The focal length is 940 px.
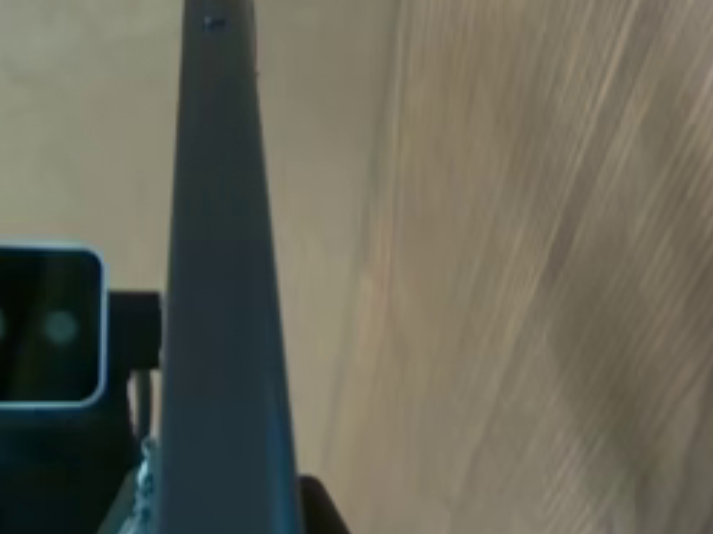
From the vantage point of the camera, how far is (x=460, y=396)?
58.2 cm

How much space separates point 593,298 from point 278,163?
0.229 metres

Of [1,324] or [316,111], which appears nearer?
[1,324]

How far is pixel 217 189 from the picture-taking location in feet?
0.304

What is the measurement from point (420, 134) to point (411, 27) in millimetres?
61

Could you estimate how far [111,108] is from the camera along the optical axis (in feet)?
1.619

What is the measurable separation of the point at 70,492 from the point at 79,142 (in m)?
0.316

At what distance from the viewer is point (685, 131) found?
335 millimetres

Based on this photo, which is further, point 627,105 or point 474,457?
point 474,457

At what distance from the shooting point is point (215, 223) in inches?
3.52

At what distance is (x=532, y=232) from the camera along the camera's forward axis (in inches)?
17.66

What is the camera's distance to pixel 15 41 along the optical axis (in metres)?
0.440

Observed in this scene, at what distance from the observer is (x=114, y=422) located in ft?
0.776

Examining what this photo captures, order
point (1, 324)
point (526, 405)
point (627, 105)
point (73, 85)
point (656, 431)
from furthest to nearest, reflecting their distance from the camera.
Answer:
point (526, 405) > point (73, 85) > point (656, 431) > point (627, 105) > point (1, 324)

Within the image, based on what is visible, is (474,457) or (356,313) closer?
(474,457)

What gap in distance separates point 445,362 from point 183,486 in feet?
1.714

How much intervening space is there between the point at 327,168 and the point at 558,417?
21.3 cm

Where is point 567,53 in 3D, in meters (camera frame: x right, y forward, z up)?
(0.084, 0.384, 0.087)

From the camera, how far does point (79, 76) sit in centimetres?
46.9

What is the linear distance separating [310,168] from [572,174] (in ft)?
0.723

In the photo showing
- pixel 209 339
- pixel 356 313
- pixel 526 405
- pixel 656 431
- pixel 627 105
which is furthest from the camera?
pixel 356 313

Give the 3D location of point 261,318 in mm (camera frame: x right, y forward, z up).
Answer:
(-8, 81, -4)

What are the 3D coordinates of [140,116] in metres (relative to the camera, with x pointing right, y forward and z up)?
(-0.120, 0.505, 0.083)
